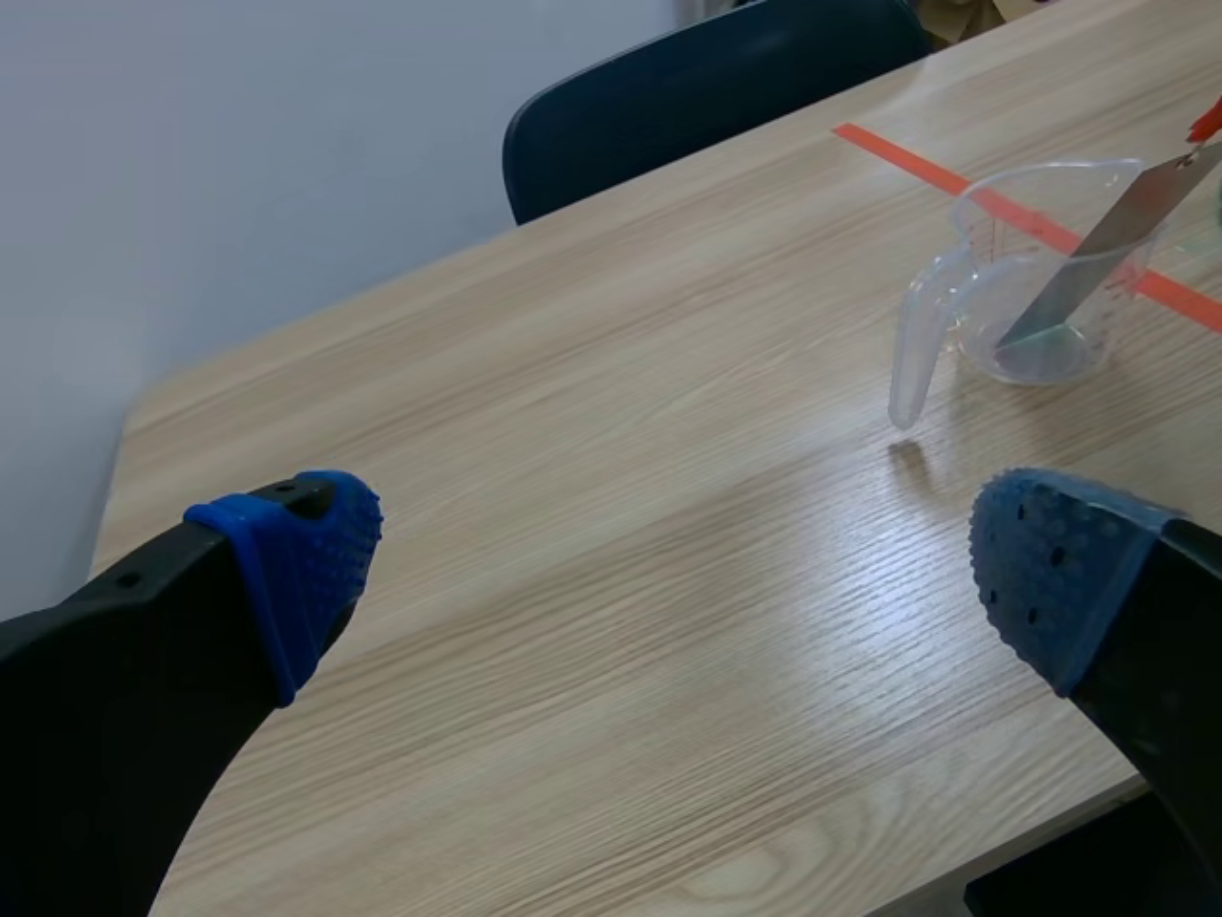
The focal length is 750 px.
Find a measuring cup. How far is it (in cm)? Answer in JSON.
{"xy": [1020, 220], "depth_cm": 39.9}
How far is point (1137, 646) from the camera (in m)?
0.078
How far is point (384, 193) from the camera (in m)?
0.894
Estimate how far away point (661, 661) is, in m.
0.351
